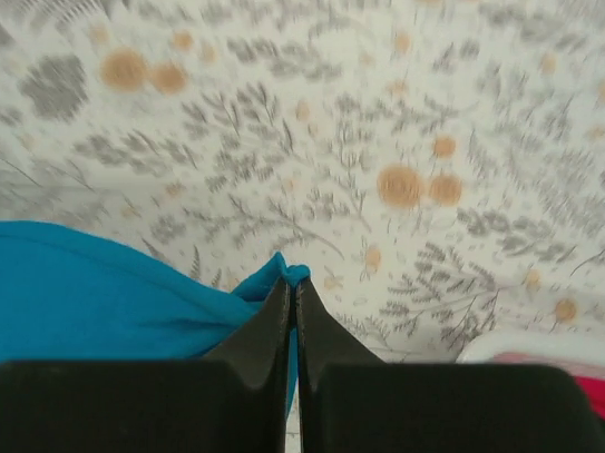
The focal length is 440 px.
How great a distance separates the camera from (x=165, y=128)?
374 millimetres

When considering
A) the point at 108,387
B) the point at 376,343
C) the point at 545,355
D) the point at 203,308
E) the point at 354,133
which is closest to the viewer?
the point at 108,387

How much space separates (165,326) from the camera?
0.211 m

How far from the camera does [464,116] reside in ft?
1.288

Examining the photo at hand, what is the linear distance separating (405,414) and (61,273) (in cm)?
22.7

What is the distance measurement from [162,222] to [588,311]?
0.368 metres

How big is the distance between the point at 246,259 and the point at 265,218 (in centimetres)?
3.8

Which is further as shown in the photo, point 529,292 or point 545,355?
point 529,292

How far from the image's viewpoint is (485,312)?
36.5 cm

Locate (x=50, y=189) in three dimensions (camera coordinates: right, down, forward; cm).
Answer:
(-21.0, -3.1, 36.0)

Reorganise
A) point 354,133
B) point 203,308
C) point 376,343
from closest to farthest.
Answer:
1. point 203,308
2. point 376,343
3. point 354,133

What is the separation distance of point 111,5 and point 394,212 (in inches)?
12.35

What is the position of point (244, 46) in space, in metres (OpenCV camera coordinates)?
(-0.052, -0.162, 0.392)

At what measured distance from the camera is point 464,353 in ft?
0.844

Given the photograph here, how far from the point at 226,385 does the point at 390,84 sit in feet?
1.283

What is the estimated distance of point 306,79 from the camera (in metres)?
0.390

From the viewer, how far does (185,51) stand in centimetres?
38.7

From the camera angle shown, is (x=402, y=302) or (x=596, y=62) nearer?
(x=402, y=302)

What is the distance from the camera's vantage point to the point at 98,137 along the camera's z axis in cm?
37.0

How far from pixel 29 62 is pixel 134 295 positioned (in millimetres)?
288

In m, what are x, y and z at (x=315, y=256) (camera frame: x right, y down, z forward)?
(0.011, 0.025, 0.363)

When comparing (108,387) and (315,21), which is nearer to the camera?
(108,387)

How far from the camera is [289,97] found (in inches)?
15.18
